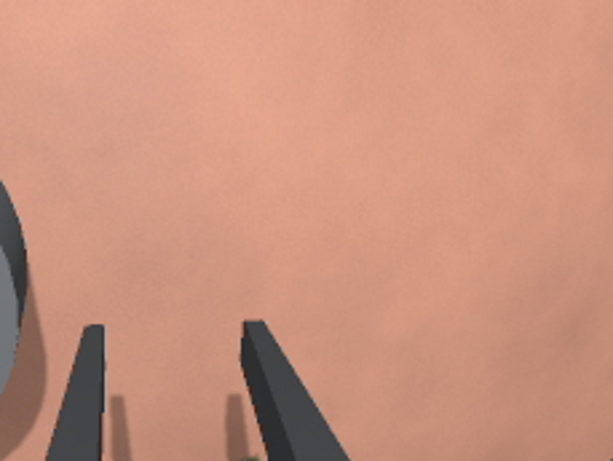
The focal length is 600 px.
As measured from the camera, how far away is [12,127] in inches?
4.87

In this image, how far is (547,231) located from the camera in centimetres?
19.1

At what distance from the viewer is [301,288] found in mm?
165

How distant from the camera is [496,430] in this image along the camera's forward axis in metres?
0.22

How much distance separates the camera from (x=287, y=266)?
16.1 cm

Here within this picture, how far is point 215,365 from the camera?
0.543ft

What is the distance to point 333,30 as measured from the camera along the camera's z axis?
0.14 m

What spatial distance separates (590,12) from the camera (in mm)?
170

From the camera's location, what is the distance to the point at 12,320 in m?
0.12
